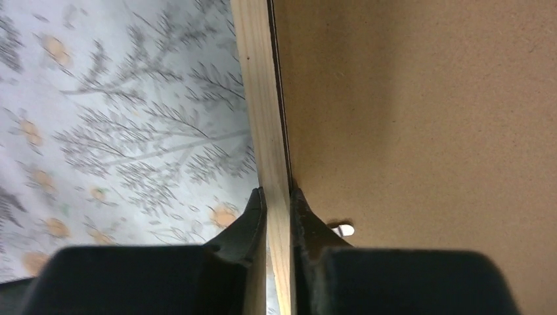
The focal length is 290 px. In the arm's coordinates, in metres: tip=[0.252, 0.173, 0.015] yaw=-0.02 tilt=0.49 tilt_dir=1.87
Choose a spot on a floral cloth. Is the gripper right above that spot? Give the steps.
Floral cloth: pixel (128, 162)
Spot straight below the gripper: (284, 183)
Gap right in the picture ≈ -0.098 m
Gap up in the picture ≈ 0.006 m
Picture right, in the arm's axes = (cos(yaw), sin(yaw)) = (cos(-0.02), sin(-0.02)) = (1.000, -0.020)
Picture up, in the arm's axes = (-sin(yaw), cos(yaw)) = (0.020, 1.000)
Move = gap right × picture right + gap up × picture up = -0.098 × (1.000, -0.020) + 0.006 × (0.020, 1.000) = (-0.098, 0.008) m
New position = tip + move = (0.252, 0.173) + (-0.098, 0.008) = (0.154, 0.181) m
Length of the move = √((-0.098)² + 0.008²) = 0.098 m
Lined up (within 0.02 m)? 0.098 ≥ 0.02, so no
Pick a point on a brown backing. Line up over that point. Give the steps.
Brown backing: pixel (420, 82)
Spot straight below the gripper: (284, 183)
Gap right in the picture ≈ 0.063 m
Gap up in the picture ≈ 0.056 m
Picture right, in the arm's axes = (cos(yaw), sin(yaw)) = (cos(-0.02), sin(-0.02)) = (1.000, -0.020)
Picture up, in the arm's axes = (-sin(yaw), cos(yaw)) = (0.020, 1.000)
Move = gap right × picture right + gap up × picture up = 0.063 × (1.000, -0.020) + 0.056 × (0.020, 1.000) = (0.064, 0.055) m
New position = tip + move = (0.252, 0.173) + (0.064, 0.055) = (0.316, 0.228) m
Length of the move = √(0.064² + 0.055²) = 0.084 m
Lined up before moving (within 0.02 m)? 0.084 ≥ 0.02, so no
